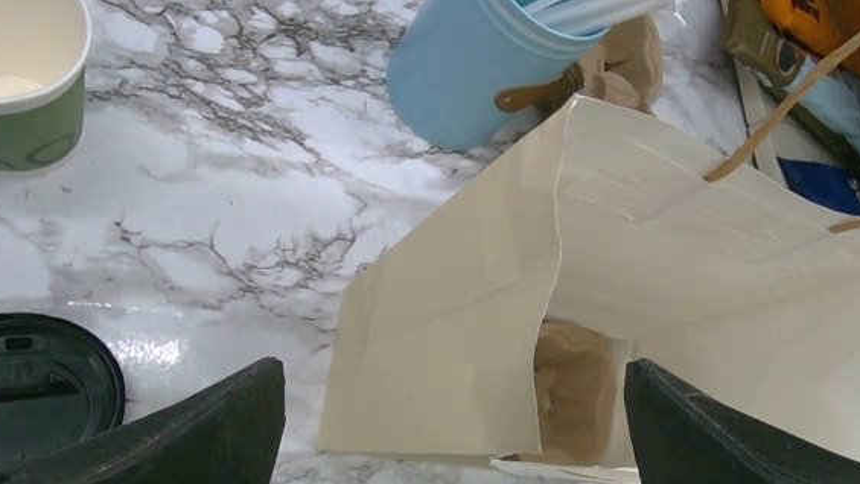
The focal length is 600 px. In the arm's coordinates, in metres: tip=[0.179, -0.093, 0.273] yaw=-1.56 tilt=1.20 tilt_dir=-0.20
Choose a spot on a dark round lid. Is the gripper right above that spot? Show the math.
Dark round lid: at (55, 378)
Where the gripper would land: (274, 429)
Offset right in the image ≈ -0.118 m
Offset up in the image ≈ 0.023 m
Image right, in the arm's axes = (cos(yaw), sin(yaw)) = (cos(-1.56), sin(-1.56)) = (0.011, -1.000)
Image up, in the arm's axes = (-sin(yaw), cos(yaw)) = (1.000, 0.011)
Move = offset right × image right + offset up × image up = -0.118 × (0.011, -1.000) + 0.023 × (1.000, 0.011) = (0.022, 0.118) m
Target = tip + move = (0.179, -0.093) + (0.022, 0.118) = (0.201, 0.025) m
Distance to move = √(0.022² + 0.118²) = 0.120 m
Lined up (within 0.02 m)? 0.120 ≥ 0.02, so no
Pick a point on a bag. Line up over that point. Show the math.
Bag: at (606, 226)
Where the gripper would land: (274, 429)
Offset right in the image ≈ 0.108 m
Offset up in the image ≈ 0.084 m
Image right, in the arm's axes = (cos(yaw), sin(yaw)) = (cos(-1.56), sin(-1.56)) = (0.011, -1.000)
Image up, in the arm's axes = (-sin(yaw), cos(yaw)) = (1.000, 0.011)
Move = offset right × image right + offset up × image up = 0.108 × (0.011, -1.000) + 0.084 × (1.000, 0.011) = (0.085, -0.107) m
Target = tip + move = (0.179, -0.093) + (0.085, -0.107) = (0.264, -0.200) m
Distance to move = √(0.085² + (-0.107)²) = 0.137 m
Lined up before the move (within 0.02 m)? 0.137 ≥ 0.02, so no
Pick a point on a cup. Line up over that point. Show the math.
Cup: at (471, 46)
Where the gripper would land: (274, 429)
Offset right in the image ≈ 0.083 m
Offset up in the image ≈ 0.235 m
Image right, in the arm's axes = (cos(yaw), sin(yaw)) = (cos(-1.56), sin(-1.56)) = (0.011, -1.000)
Image up, in the arm's axes = (-sin(yaw), cos(yaw)) = (1.000, 0.011)
Move = offset right × image right + offset up × image up = 0.083 × (0.011, -1.000) + 0.235 × (1.000, 0.011) = (0.236, -0.080) m
Target = tip + move = (0.179, -0.093) + (0.236, -0.080) = (0.415, -0.173) m
Distance to move = √(0.236² + (-0.080)²) = 0.249 m
Lined up before the move (within 0.02 m)? 0.249 ≥ 0.02, so no
